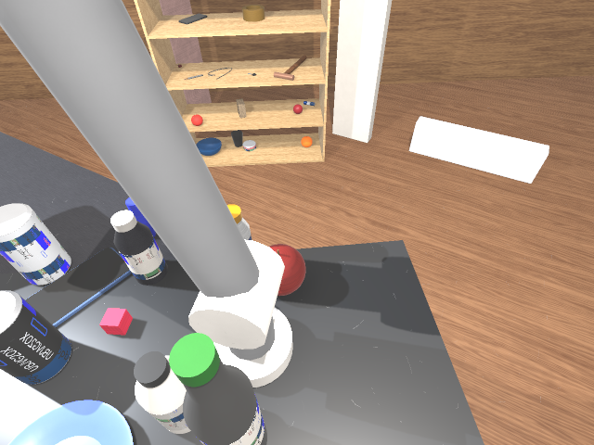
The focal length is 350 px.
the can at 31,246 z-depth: 497mm
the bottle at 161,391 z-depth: 333mm
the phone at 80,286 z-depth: 536mm
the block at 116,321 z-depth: 474mm
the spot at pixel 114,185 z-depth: 718mm
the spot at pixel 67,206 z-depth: 678mm
